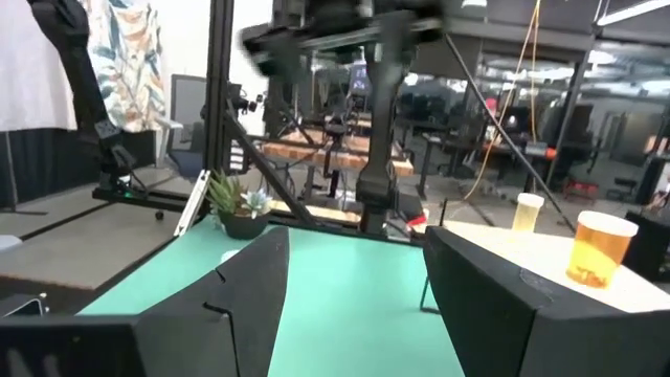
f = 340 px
> Depth comparison between pixel (x=596, y=154) and pixel (x=199, y=262): which is farther?
pixel (x=596, y=154)
> distance from camera to pixel (x=231, y=26)?
about 64 cm
> What depth would a depth sensor at the camera report for pixel (x=32, y=86)?
about 209 cm
